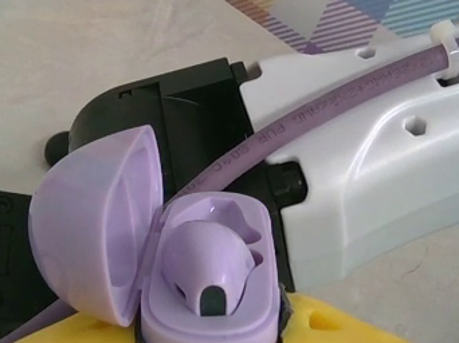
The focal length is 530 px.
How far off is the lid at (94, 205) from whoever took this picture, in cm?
It's about 7 cm away.
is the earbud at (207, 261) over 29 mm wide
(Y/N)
N
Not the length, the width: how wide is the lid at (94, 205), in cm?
Somewhere near 2 cm.
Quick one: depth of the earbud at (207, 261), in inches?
The earbud at (207, 261) sits about 3 in away.
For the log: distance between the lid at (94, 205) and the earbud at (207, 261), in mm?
Straight line: 17 mm.
